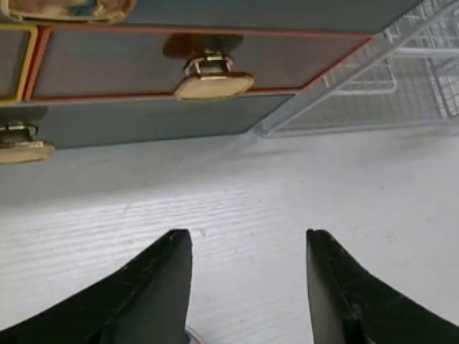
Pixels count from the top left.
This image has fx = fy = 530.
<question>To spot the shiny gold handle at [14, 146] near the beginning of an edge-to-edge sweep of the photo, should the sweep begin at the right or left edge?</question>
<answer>Left</answer>
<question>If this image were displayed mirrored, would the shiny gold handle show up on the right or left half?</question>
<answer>Right</answer>
